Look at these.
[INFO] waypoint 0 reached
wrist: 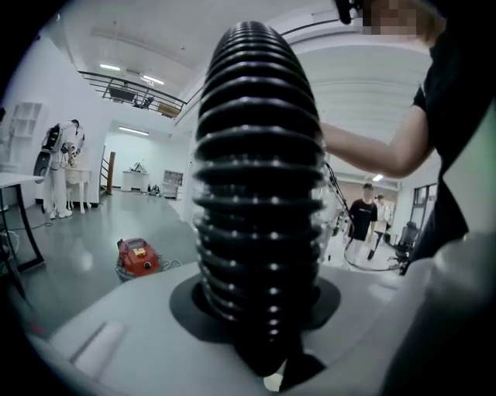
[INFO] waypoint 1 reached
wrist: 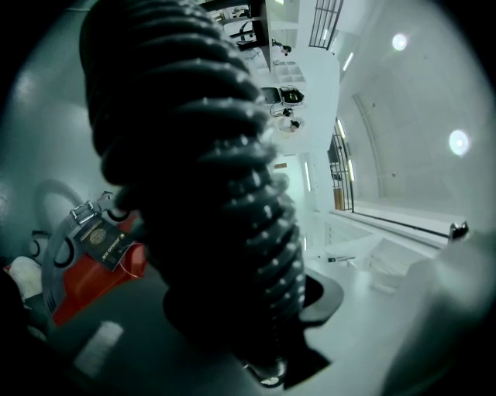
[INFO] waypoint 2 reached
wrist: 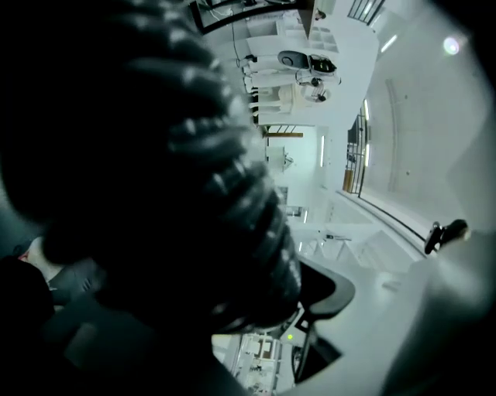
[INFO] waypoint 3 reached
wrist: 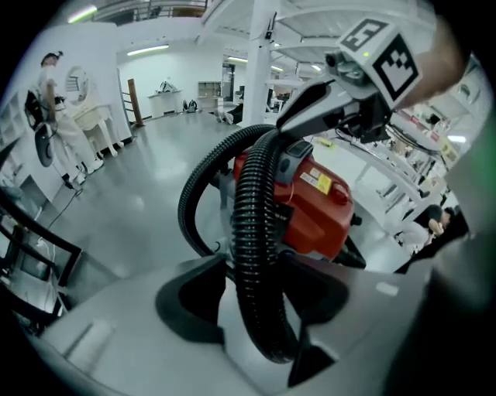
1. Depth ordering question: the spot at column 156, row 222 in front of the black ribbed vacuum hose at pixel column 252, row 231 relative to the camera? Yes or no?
no
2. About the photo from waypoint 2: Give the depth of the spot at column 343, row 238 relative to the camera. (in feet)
about 4.9 ft
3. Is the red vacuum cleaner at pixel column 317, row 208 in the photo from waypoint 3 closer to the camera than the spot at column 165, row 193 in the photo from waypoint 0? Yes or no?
yes
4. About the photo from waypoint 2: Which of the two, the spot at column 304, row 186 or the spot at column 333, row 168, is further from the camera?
the spot at column 304, row 186
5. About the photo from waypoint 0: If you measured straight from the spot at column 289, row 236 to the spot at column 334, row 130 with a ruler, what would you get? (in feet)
about 0.8 ft
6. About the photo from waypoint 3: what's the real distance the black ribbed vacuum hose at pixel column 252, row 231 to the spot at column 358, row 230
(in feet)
about 3.2 ft
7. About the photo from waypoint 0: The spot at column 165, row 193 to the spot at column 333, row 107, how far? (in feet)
about 21.2 ft
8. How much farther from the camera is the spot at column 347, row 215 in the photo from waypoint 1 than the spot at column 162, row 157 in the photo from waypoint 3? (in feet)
5.5 ft
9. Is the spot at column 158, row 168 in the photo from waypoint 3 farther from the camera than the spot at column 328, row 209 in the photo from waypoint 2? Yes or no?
no
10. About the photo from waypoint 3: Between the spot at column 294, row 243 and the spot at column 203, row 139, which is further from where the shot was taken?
the spot at column 203, row 139
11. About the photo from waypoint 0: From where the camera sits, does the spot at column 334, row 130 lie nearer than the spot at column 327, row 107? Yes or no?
yes
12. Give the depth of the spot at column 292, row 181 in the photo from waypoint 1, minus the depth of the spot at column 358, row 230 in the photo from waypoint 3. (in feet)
14.6 ft
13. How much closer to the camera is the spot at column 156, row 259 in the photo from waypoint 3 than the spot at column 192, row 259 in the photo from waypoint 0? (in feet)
2.4 ft
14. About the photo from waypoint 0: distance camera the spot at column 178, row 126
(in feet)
about 10.5 ft
